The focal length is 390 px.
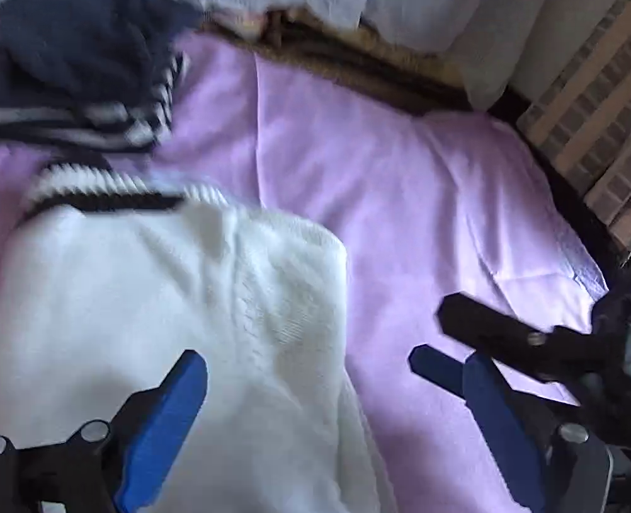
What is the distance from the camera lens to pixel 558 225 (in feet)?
1.85

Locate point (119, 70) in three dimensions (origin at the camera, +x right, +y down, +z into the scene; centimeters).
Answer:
(-14.8, -13.7, 23.9)

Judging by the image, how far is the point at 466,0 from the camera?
0.59 meters

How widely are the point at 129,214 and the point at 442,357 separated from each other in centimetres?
18.2

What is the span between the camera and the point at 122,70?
24.0cm

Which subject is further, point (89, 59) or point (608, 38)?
point (608, 38)

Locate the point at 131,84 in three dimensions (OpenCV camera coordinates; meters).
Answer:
(-0.138, -0.127, 0.244)

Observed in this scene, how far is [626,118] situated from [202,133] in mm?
731

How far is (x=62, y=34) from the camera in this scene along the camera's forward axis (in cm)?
22.3

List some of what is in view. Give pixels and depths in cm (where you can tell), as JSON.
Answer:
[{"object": "purple sheet", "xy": [397, 203], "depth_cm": 40.7}, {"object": "white knitted sweater", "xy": [176, 297]}, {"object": "dark navy garment", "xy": [82, 33], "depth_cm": 23.9}]

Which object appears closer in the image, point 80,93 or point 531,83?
point 80,93

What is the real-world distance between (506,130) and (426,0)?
0.29 metres

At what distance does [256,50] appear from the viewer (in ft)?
1.86

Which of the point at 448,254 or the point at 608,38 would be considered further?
the point at 608,38

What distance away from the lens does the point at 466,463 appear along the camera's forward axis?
0.706ft

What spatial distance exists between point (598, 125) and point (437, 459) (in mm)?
695

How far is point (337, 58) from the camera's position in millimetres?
619

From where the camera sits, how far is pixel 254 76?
17.11 inches
